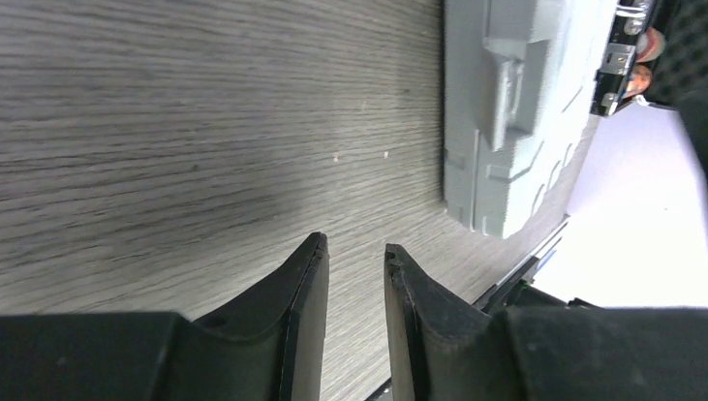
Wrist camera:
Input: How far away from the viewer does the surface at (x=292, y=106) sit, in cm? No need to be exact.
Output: 13 cm
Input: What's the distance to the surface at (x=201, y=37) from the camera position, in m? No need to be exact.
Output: 0.10 m
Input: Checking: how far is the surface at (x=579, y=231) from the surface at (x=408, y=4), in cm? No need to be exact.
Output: 72 cm
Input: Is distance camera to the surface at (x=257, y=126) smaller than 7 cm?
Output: No
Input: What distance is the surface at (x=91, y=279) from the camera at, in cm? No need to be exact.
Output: 10 cm
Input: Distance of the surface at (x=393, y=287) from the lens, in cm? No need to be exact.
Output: 10 cm
